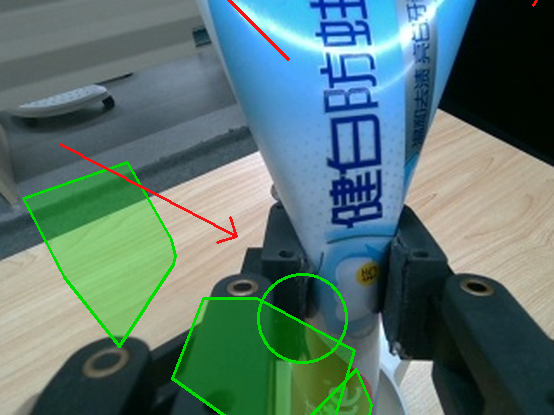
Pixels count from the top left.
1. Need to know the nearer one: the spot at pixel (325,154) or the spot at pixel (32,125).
The spot at pixel (325,154).
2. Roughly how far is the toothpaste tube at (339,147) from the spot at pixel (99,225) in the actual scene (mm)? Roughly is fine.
374 mm.
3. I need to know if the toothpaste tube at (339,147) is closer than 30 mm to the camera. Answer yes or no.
No.
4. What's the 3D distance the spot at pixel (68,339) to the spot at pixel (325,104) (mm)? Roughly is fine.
314 mm.
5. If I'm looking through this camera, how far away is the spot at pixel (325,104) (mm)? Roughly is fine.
68 mm.
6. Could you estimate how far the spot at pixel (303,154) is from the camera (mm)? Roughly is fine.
72 mm.
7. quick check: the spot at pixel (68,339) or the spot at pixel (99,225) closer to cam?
The spot at pixel (68,339).
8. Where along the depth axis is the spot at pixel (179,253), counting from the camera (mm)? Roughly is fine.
355 mm.
